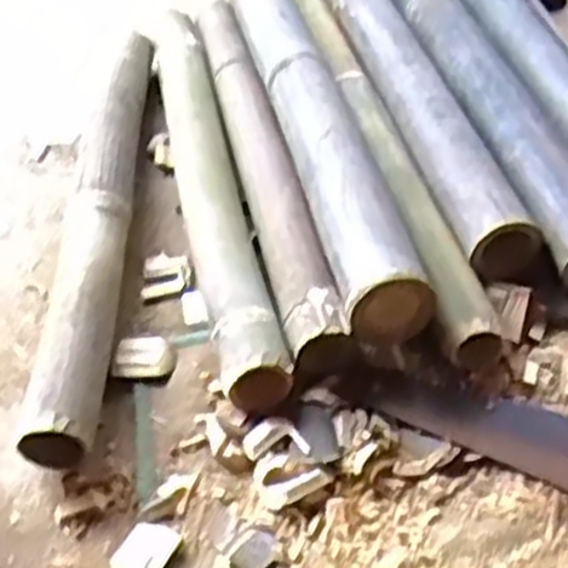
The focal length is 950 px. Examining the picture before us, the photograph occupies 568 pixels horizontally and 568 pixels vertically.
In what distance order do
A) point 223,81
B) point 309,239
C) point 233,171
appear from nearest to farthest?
point 309,239 → point 233,171 → point 223,81

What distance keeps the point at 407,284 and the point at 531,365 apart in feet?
0.449

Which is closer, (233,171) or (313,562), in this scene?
(313,562)

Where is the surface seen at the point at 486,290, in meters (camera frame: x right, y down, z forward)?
(0.181, 0.005, 0.843)

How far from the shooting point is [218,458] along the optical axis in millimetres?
778

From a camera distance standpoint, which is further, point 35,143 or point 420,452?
point 35,143

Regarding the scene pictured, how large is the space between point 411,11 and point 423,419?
0.607 metres

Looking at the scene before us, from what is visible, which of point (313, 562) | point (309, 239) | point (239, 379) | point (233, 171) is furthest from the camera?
point (233, 171)

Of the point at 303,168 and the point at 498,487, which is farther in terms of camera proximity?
the point at 303,168

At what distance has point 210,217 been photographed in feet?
3.030

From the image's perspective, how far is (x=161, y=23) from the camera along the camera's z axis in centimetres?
122.2

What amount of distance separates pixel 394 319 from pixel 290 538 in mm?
197

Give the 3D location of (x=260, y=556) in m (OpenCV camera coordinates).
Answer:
(-0.017, 0.204, 0.717)

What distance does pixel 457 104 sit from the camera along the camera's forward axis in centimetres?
100.0

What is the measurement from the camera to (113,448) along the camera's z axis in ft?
2.636

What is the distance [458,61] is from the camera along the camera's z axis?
1053mm

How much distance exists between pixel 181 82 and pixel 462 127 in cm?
34.1

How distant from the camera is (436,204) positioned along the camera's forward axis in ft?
2.965

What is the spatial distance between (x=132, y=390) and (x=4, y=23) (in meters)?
0.736

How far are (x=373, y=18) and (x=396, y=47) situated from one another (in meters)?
0.090

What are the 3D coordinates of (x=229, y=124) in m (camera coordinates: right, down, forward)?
(-0.060, -0.177, 1.046)

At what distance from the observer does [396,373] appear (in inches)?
31.61

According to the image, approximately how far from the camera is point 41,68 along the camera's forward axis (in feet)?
3.970
